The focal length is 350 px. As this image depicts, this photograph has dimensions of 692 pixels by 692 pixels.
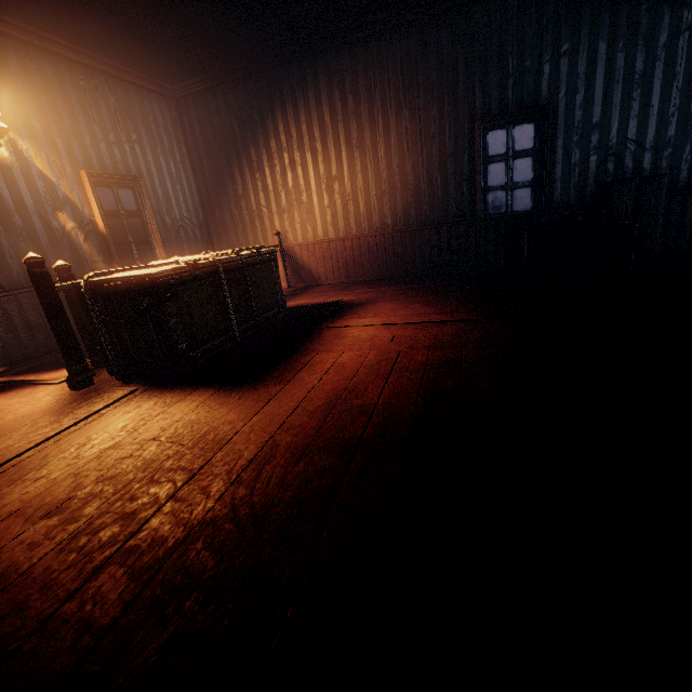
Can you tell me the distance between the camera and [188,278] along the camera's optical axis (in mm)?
3139

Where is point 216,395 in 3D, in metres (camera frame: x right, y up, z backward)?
(-0.94, -0.36, -2.52)

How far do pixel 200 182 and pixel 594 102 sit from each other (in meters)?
6.85

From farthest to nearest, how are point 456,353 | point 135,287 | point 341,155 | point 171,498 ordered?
point 341,155
point 135,287
point 456,353
point 171,498

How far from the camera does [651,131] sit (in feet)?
15.8

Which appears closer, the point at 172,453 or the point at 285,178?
the point at 172,453

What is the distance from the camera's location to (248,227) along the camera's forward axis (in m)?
7.13

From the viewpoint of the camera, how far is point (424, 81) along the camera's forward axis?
5387 millimetres

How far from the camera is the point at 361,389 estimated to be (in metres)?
2.28

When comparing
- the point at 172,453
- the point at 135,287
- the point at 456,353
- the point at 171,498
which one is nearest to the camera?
the point at 171,498

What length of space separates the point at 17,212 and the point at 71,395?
3.02 m

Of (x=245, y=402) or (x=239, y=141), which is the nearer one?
(x=245, y=402)

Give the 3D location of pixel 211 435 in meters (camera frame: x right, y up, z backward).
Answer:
(-0.78, -0.51, -2.00)

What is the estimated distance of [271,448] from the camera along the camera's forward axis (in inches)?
70.5

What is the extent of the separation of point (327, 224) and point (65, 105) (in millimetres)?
4111

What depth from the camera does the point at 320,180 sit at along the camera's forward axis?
20.9 ft

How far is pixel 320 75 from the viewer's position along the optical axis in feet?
19.0

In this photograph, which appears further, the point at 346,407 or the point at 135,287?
the point at 135,287

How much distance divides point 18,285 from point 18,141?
1.81m

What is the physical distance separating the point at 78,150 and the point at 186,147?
7.78ft

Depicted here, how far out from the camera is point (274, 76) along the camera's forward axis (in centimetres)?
600

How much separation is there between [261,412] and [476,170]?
5.32m

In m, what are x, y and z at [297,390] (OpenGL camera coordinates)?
(-0.33, -0.31, -2.40)
